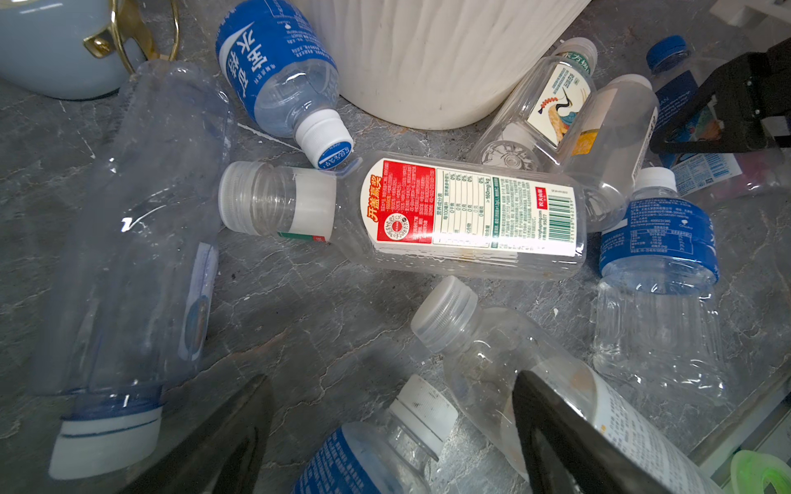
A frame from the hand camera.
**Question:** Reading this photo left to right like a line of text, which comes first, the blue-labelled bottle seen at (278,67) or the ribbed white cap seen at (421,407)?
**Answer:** The blue-labelled bottle.

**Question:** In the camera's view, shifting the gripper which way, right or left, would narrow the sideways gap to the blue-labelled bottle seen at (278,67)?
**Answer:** Left.

